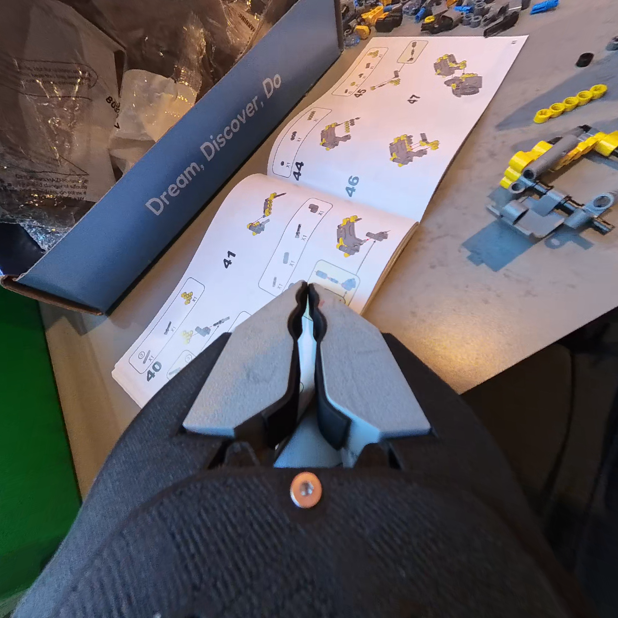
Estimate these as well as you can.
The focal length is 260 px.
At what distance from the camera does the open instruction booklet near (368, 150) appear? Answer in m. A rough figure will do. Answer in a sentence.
From where the picture was taken, the open instruction booklet near (368, 150) is about 0.17 m away.

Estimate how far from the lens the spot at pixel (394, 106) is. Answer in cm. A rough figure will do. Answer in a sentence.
From the viewpoint of this photo, the spot at pixel (394, 106) is 19 cm away.

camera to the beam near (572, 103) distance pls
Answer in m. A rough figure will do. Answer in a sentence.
From the lens, the beam near (572, 103) is about 0.16 m away.

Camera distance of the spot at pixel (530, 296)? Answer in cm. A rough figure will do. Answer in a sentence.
From where the picture was taken, the spot at pixel (530, 296) is about 13 cm away.

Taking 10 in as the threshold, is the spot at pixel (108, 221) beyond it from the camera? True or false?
false

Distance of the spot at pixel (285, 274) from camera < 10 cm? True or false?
false

